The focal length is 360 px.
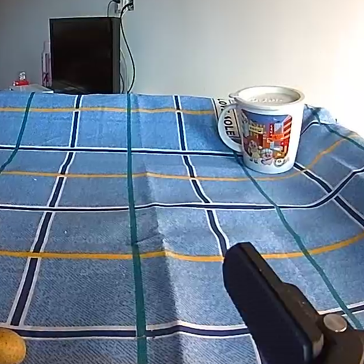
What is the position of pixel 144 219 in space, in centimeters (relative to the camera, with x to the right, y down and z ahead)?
(-3.3, 3.4, 32.5)

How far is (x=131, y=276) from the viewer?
0.832 feet

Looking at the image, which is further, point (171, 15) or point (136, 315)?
point (171, 15)

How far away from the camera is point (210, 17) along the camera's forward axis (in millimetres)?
1384

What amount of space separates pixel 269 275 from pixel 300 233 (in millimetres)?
257

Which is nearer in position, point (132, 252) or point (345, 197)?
point (132, 252)

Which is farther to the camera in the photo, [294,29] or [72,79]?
[72,79]

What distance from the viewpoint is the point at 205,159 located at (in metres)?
0.493

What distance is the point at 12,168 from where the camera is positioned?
398mm

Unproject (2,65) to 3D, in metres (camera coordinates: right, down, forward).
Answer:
(-2.025, -1.343, 3.556)

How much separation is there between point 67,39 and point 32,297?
2026mm

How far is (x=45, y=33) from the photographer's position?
2541 mm

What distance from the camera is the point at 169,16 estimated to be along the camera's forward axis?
154.9 centimetres

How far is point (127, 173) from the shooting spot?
0.422 meters

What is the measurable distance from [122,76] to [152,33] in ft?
0.992

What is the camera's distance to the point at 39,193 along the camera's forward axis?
1.162ft

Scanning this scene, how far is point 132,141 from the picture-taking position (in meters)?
0.496

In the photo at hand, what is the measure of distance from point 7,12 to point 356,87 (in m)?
3.515

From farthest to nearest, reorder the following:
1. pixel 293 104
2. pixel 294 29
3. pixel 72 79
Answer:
pixel 72 79 > pixel 294 29 > pixel 293 104

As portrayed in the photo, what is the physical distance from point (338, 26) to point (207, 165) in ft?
2.883

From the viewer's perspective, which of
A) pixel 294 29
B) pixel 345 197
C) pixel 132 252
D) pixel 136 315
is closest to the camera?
pixel 136 315

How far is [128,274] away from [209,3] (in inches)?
54.38

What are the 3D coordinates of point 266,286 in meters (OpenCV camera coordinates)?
(0.024, 0.028, 0.093)
